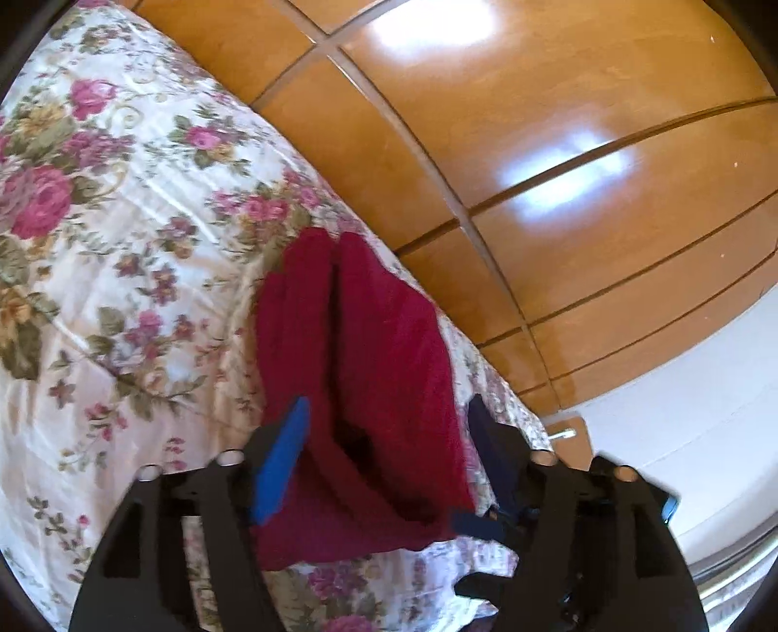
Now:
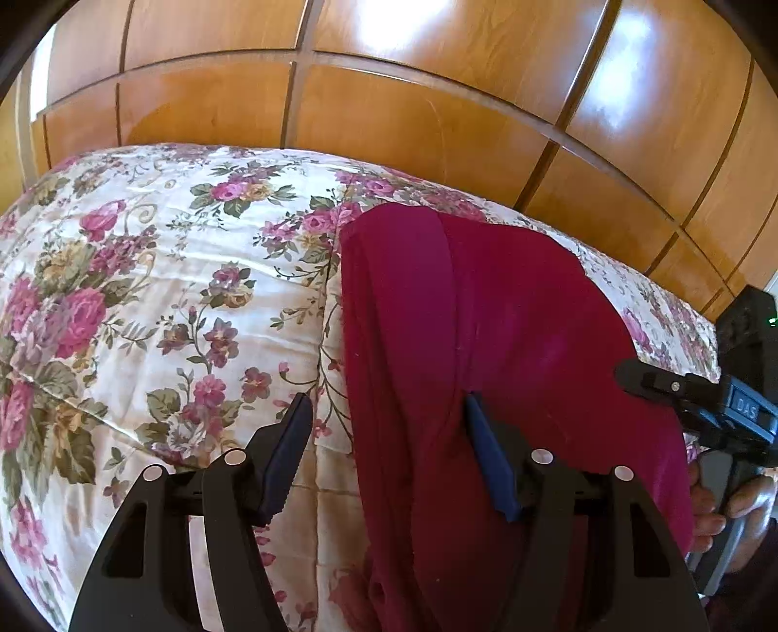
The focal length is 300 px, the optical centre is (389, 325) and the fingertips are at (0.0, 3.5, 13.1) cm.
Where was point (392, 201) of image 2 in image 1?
[312, 215]
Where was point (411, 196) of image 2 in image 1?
[327, 215]
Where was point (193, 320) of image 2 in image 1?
[146, 255]
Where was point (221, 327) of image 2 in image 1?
[167, 271]
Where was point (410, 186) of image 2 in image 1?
[330, 205]
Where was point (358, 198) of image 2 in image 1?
[291, 200]
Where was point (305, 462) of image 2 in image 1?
[206, 397]
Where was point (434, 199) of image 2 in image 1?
[342, 225]
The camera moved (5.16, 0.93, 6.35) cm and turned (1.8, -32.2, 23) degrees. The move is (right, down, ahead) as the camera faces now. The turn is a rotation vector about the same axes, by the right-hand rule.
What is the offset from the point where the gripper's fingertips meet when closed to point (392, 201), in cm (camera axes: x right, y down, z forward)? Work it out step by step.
Same point in image 1: (312, 215)
Lens distortion: too large to triangulate
Depth by eye ≈ 27.5 cm
Right of the camera ≈ 0.3 cm
Down from the camera ≈ -12.1 cm
From the fingertips = (right, down, depth) - fingertips = (0.3, -12.1, 27.5) - (0.0, 3.5, 13.1) = (0.3, -15.6, 14.4) cm
Would the fingertips close on that exact spot? no
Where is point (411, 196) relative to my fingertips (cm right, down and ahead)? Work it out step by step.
Same point in image 1: (327, 215)
Lens distortion: too large to triangulate
Depth by eye ≈ 29.3 cm
Right of the camera ≈ 2.4 cm
Down from the camera ≈ -13.5 cm
From the fingertips = (right, down, depth) - fingertips = (2.4, -13.5, 29.3) - (0.0, 3.5, 13.1) = (2.4, -17.0, 16.2) cm
Would the fingertips close on that exact spot? no
